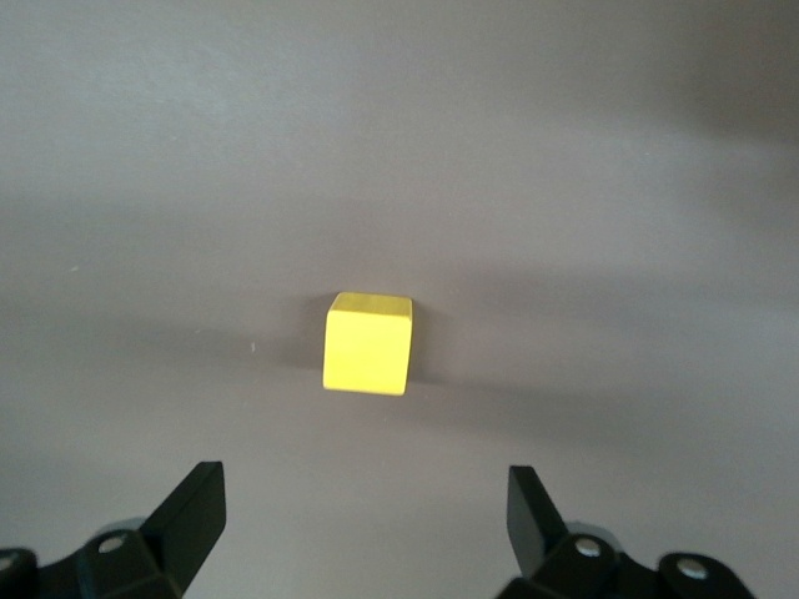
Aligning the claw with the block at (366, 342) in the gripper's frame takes 9 millimeters left and 21 millimeters up.
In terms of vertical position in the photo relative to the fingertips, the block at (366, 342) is further up.
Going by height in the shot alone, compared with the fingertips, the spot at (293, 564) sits lower.
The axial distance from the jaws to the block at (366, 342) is 124 millimeters.
